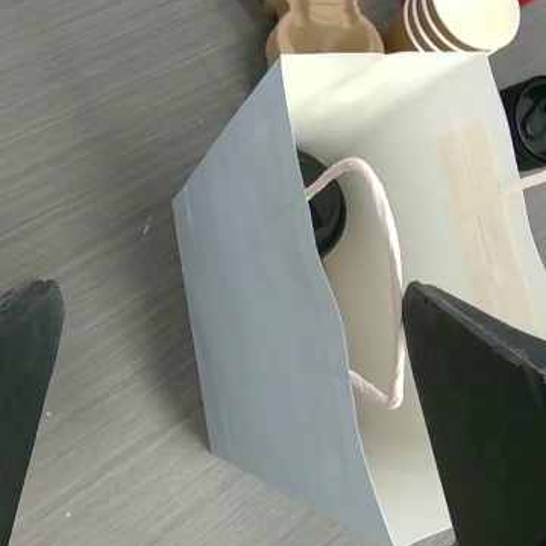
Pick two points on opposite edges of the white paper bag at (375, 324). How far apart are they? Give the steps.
True size ≈ 20.9 cm
Edges: (333, 55), (409, 543)
Size in pixels = √((409 − 333)² + (543 − 55)²) = 494 px
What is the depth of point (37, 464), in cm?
43.3
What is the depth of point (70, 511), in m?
0.433
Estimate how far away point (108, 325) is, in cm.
47.1
